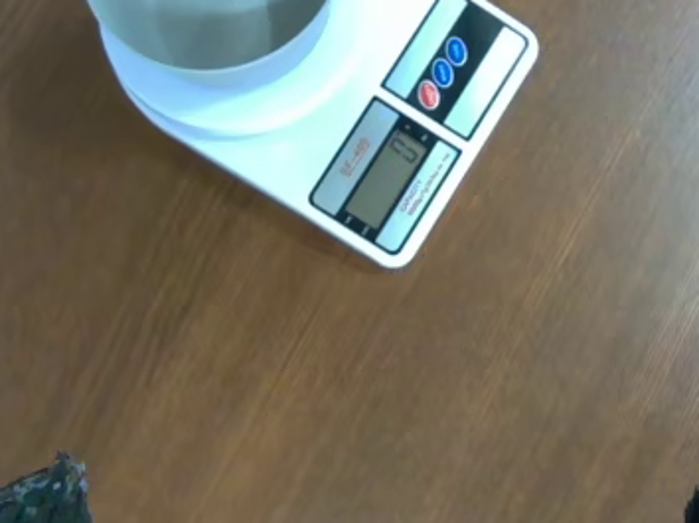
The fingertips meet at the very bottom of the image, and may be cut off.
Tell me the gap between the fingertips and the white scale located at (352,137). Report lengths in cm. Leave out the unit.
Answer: 26.9
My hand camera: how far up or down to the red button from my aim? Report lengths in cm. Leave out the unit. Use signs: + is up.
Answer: 1.3
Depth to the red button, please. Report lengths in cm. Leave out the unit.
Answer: 34.5
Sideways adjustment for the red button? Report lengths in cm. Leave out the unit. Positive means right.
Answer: 1.7
